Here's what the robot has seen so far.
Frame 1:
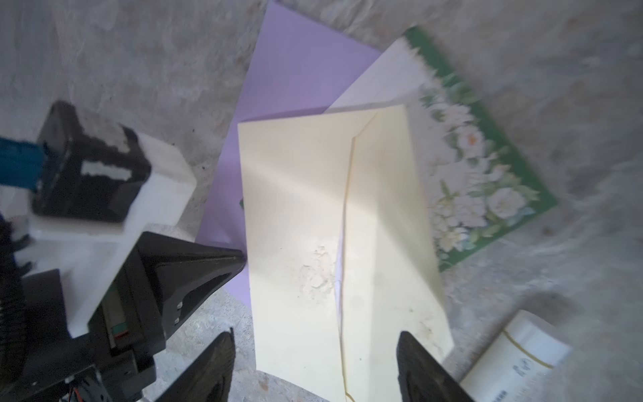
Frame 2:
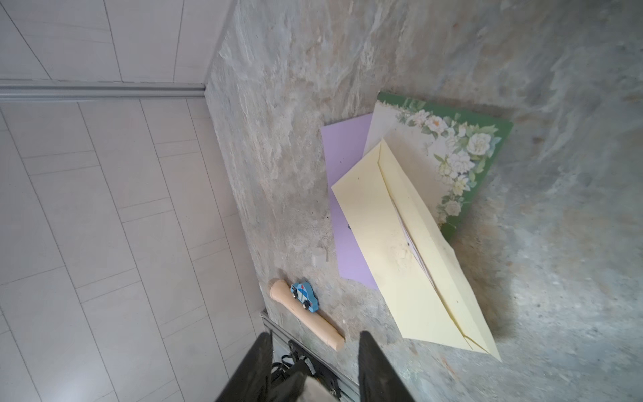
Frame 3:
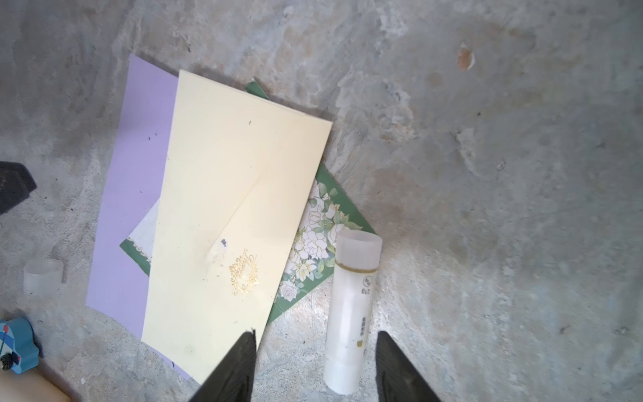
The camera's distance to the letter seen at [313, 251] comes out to 15.3cm.
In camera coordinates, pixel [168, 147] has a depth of 17.5cm.
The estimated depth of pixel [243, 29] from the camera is 14.6cm.
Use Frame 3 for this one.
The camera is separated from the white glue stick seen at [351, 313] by 13.2cm.
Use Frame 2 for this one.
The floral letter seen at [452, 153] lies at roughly 19.3cm from the camera.
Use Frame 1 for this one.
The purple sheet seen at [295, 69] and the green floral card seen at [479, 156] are 13.1cm apart.
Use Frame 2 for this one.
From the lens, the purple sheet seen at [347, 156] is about 29.7cm away.
